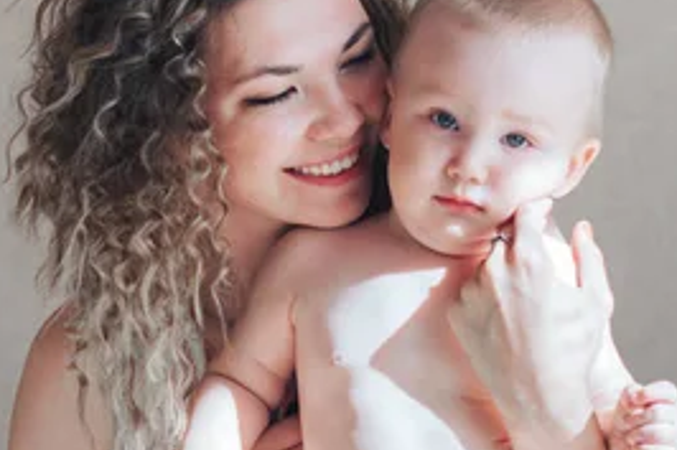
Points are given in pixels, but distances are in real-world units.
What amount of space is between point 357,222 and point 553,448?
20cm

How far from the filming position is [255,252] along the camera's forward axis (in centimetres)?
124

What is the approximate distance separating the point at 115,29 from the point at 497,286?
322 millimetres

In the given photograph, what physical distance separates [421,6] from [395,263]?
155 millimetres

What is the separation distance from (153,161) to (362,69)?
5.8 inches

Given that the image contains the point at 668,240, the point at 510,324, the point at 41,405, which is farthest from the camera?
the point at 668,240

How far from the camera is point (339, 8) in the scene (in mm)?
1199

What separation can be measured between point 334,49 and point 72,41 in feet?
0.64

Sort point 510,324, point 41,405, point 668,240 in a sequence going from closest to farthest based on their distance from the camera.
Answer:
point 510,324 < point 41,405 < point 668,240

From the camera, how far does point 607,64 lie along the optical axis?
112 centimetres

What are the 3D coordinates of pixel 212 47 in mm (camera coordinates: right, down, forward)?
(-82, -116, 1205)

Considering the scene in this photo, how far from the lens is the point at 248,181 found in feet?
3.88

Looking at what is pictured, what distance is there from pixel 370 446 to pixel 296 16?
0.29 m

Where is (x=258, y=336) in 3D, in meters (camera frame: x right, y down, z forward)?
(-0.05, 0.07, 1.13)

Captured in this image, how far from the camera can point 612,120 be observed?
215 cm

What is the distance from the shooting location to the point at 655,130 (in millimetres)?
2139

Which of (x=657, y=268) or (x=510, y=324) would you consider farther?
(x=657, y=268)

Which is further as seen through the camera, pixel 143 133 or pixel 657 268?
pixel 657 268

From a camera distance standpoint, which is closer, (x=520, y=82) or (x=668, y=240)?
(x=520, y=82)

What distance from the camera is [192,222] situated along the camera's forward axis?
119cm

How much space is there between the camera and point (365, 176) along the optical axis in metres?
1.17

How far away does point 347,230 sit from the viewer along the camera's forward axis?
3.79ft

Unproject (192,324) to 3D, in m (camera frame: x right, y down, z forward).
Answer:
(-0.10, 0.06, 1.20)
